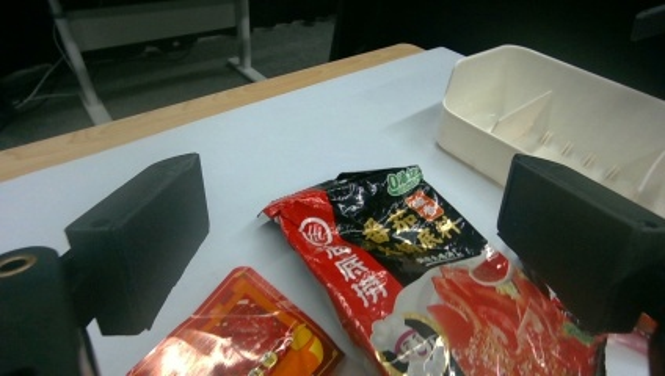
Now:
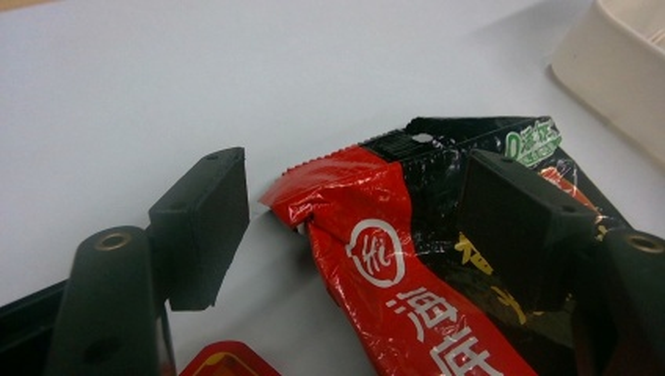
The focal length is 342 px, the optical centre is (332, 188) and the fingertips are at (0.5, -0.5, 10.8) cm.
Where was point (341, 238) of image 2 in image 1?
[295, 223]
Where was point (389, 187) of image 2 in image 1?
[319, 200]
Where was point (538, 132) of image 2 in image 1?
[409, 173]
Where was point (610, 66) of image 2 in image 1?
[460, 137]
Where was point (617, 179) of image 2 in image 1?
[477, 199]
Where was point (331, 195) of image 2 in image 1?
[289, 204]
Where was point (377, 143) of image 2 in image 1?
[319, 186]
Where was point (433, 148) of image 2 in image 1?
[347, 184]
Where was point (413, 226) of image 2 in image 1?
[336, 221]
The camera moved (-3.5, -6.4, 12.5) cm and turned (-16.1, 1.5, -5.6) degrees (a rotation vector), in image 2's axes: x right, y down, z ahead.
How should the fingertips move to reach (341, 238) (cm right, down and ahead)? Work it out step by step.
Same point in image 1: (295, 223)
Lens distortion: small
Corrected for the turn = (295, 223) rotated by (16.1, -1.5, 5.6) degrees = (287, 122)
Disparity in y = 122 - 238 = -116 px
Pixels from centre = 122 - 188 = -66 px
Depth = (focal length * move down - pixels from centre * move ahead) / disparity = (342 * (-6.4) - (-66) * 12.5) / (-116) = (-2188.8 - (-825)) / (-116) = -1363.8 / (-116) = 11.8 cm
Right of the camera = (x - centre x) * depth / focal length = (341 - 332) * 11.8 / 342 = 0.3 cm
Down from the camera = (y - centre y) * depth / focal length = (238 - 188) * 11.8 / 342 = 1.7 cm
From the fingertips = (right, down, depth) - fingertips = (0.3, 1.7, 11.8) - (0.5, -0.5, 10.8) = (-0.2, 2.2, 1.0) cm
Would closing now pinch that exact spot? no
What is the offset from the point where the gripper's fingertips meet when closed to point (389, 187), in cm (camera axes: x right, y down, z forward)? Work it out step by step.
Same point in image 1: (319, 200)
Lens distortion: small
Corrected for the turn = (319, 200) rotated by (16.1, -1.5, 5.6) degrees = (313, 100)
Disparity in y = 100 - 187 = -87 px
Pixels from centre = 100 - 188 = -88 px
Depth = (focal length * move down - pixels from centre * move ahead) / disparity = (342 * (-6.4) - (-88) * 12.5) / (-87) = (-2188.8 - (-1100)) / (-87) = -1088.8 / (-87) = 12.5 cm
Right of the camera = (x - centre x) * depth / focal length = (389 - 332) * 12.5 / 342 = 2.1 cm
Down from the camera = (y - centre y) * depth / focal length = (187 - 188) * 12.5 / 342 = 0.0 cm
From the fingertips = (right, down, depth) - fingertips = (2.1, 0.0, 12.5) - (0.5, -0.5, 10.8) = (1.6, 0.5, 1.7) cm
Would closing now pinch that exact spot? no
